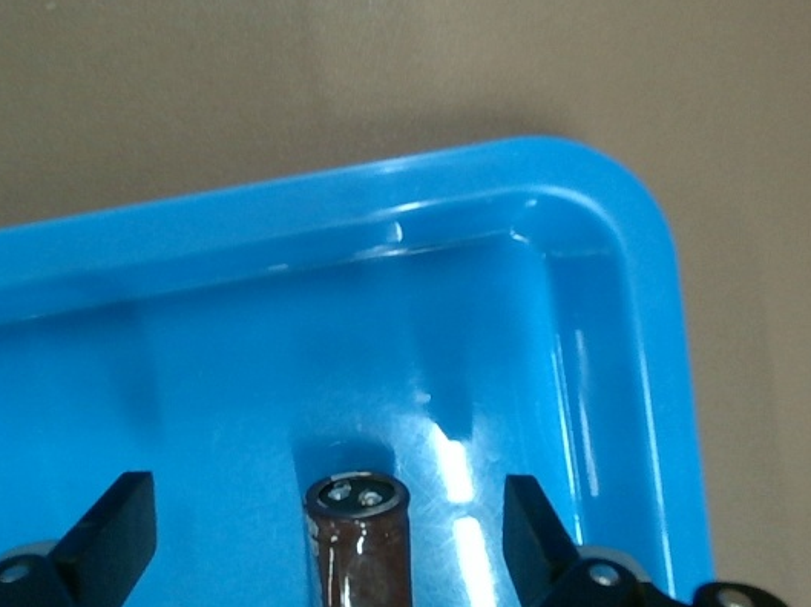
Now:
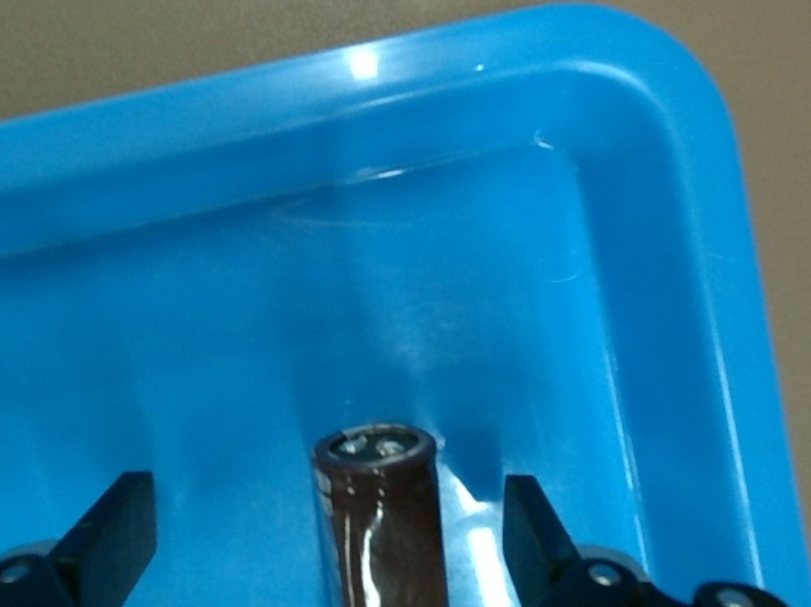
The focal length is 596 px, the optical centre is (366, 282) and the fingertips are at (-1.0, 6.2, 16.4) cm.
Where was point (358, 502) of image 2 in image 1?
[340, 546]
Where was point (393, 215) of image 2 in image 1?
[387, 291]
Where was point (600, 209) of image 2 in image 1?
[562, 292]
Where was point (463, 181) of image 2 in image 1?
[448, 267]
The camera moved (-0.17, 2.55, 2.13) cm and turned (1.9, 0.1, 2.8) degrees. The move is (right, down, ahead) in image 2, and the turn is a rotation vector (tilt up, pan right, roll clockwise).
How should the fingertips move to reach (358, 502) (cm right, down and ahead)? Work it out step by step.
Same point in image 1: (340, 546)
Lens distortion: small
With the camera's turn undone = (340, 546) rotated by (-1.9, -0.1, -2.8) degrees = (352, 571)
Shift in y = 571 − 502 = 69 px
Pixels from centre = 571 − 282 = 289 px
Depth = (focal length × move down − pixels from centre × move ahead) / shift = (596 × 2.55 − 289 × 2.13) / 69 = (1519.8 − 615.57) / 69 = 904.23 / 69 = 13.1 cm
Right of the camera = (x − centre x) × depth / focal length = (358 − 366) × 13.1 / 596 = -0.2 cm
Down from the camera = (y − centre y) × depth / focal length = (502 − 282) × 13.1 / 596 = 4.8 cm
From the fingertips = (right, down, depth) − fingertips = (-0.2, 4.8, 13.1) − (-1.0, 6.2, 16.4) = (0.8, -1.4, -3.3) cm
Between the fingers? maybe
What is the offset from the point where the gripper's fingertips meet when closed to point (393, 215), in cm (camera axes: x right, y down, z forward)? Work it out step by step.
Same point in image 1: (387, 291)
Lens distortion: small
With the camera's turn undone = (387, 291) rotated by (-1.9, -0.1, -2.8) degrees = (387, 310)
Shift in y = 310 − 215 = 95 px
Pixels from centre = 310 − 282 = 28 px
Depth = (focal length × move down − pixels from centre × move ahead) / shift = (596 × 2.55 − 28 × 2.13) / 95 = (1519.8 − 59.64) / 95 = 1460.16 / 95 = 15.4 cm
Right of the camera = (x − centre x) × depth / focal length = (393 − 366) × 15.4 / 596 = 0.7 cm
Down from the camera = (y − centre y) × depth / focal length = (215 − 282) × 15.4 / 596 = -1.7 cm
From the fingertips = (right, down, depth) − fingertips = (0.7, -1.7, 15.4) − (-1.0, 6.2, 16.4) = (1.7, -7.9, -1.0) cm
Between the fingers? no
